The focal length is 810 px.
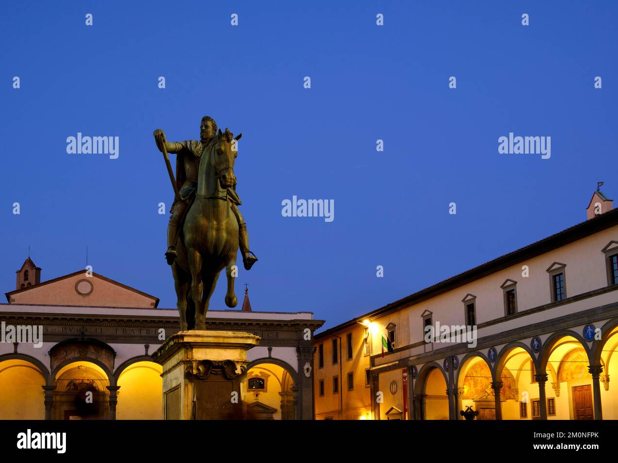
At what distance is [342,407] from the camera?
2098 inches

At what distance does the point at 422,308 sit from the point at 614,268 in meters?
15.8

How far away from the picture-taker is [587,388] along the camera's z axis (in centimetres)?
3330

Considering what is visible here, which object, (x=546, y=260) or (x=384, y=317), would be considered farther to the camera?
(x=384, y=317)

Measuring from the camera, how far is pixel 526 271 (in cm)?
3483

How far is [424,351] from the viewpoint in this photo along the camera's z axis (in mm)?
42759

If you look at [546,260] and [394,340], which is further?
[394,340]

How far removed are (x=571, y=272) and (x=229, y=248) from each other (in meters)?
25.0

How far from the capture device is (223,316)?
4506cm

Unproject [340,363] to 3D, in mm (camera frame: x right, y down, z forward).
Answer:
(2175, 8980, 54847)

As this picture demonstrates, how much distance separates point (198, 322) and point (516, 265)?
28.1 meters

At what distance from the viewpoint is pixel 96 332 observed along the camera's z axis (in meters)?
43.0

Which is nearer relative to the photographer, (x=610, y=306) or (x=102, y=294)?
(x=610, y=306)

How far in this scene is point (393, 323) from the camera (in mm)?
47633

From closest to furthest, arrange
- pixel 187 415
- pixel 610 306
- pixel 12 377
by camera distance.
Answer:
pixel 187 415
pixel 610 306
pixel 12 377

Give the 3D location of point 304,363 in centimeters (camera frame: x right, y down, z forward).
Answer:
(-27, 742, 4512)

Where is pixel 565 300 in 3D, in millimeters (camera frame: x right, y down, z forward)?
(9983, 2684, 31359)

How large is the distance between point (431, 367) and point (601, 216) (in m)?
15.9

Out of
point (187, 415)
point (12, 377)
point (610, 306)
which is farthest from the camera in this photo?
point (12, 377)

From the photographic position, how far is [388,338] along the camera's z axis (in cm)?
4798

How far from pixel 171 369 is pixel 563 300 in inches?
980

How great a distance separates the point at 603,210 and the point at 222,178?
111ft

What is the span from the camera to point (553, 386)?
3549 cm
